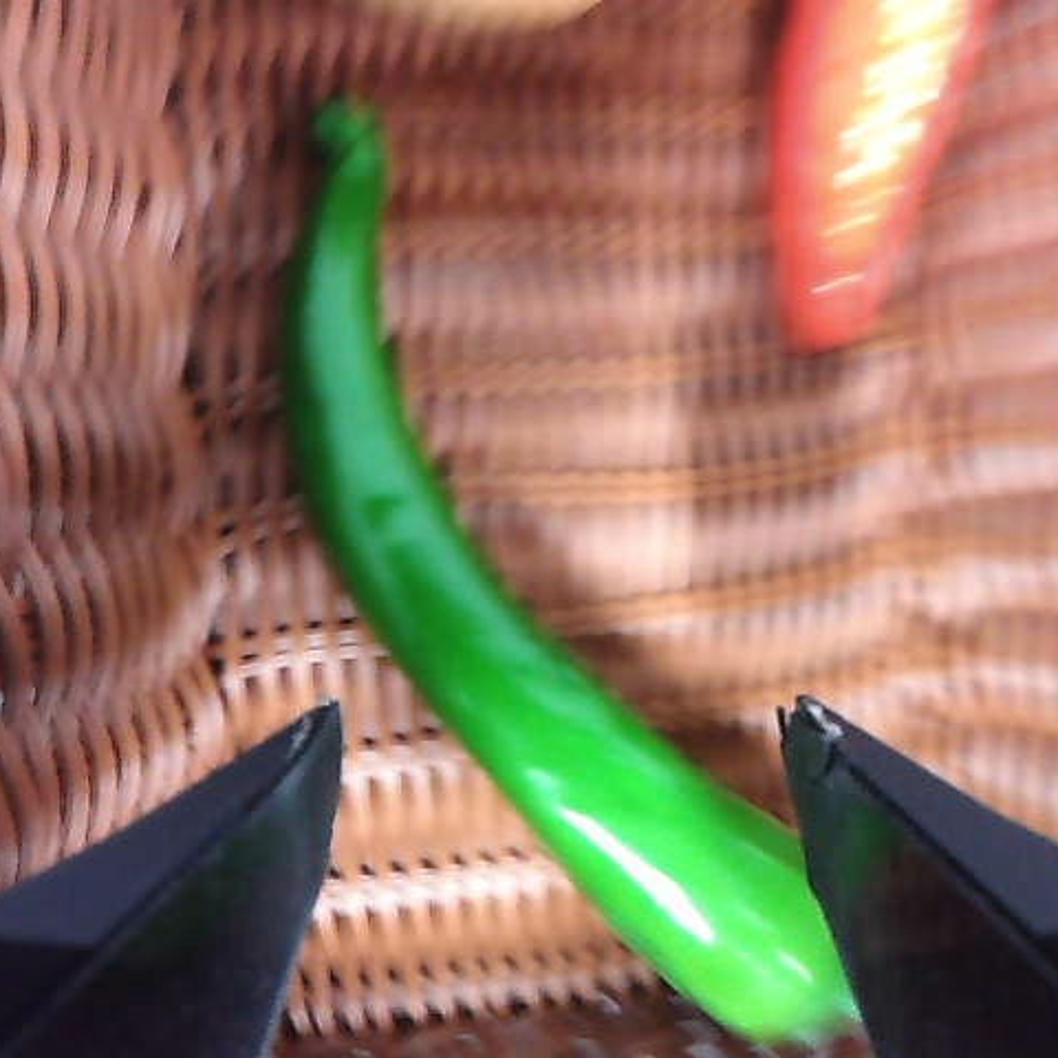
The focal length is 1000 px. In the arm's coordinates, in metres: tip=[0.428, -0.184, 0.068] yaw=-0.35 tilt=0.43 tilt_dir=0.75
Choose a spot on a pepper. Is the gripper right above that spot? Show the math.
Pepper: pixel (483, 664)
Going straight down, the gripper lands at: (543, 710)
Offset right in the picture ≈ -0.008 m
Offset up in the picture ≈ 0.007 m
Picture right, in the arm's axes = (cos(yaw), sin(yaw)) = (cos(-0.35), sin(-0.35)) = (0.939, -0.343)
Picture up, in the arm's axes = (-sin(yaw), cos(yaw)) = (0.343, 0.939)
Move = offset right × picture right + offset up × picture up = -0.008 × (0.939, -0.343) + 0.007 × (0.343, 0.939) = (-0.005, 0.009) m
Target = tip + move = (0.428, -0.184) + (-0.005, 0.009) = (0.423, -0.175) m
Length of the move = √((-0.005)² + 0.009²) = 0.010 m
Lined up (within 0.02 m)? 0.010 < 0.02, so yes
